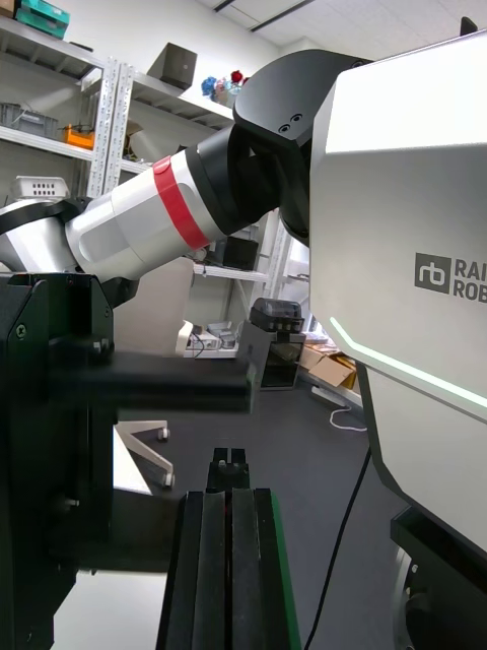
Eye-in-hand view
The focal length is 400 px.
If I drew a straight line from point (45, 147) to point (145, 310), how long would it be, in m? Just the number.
1.29
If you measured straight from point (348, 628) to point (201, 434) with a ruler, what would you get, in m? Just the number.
1.34
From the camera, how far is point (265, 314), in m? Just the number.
3.68
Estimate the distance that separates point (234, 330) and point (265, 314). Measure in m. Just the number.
0.46
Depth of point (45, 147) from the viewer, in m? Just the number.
2.33
